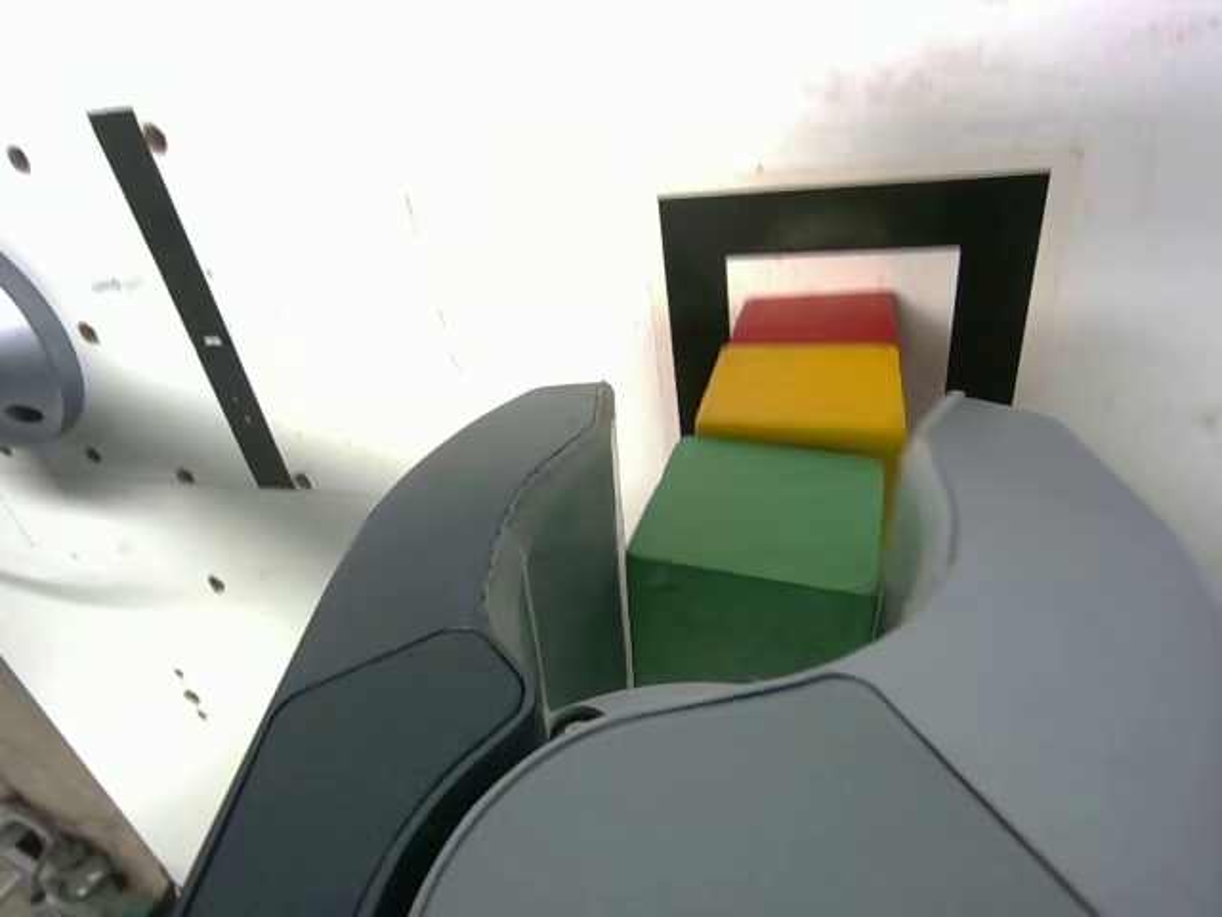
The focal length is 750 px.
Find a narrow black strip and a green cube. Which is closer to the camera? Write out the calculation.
Narrow black strip: pixel (117, 128), depth ≈ 24.5 cm
Green cube: pixel (757, 543), depth ≈ 11.8 cm
Depths: 11.8 < 24.5
Answer: green cube
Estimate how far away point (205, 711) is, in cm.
44.6
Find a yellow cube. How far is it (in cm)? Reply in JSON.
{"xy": [821, 396], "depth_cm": 15.2}
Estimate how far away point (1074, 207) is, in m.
0.181
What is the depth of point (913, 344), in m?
0.210
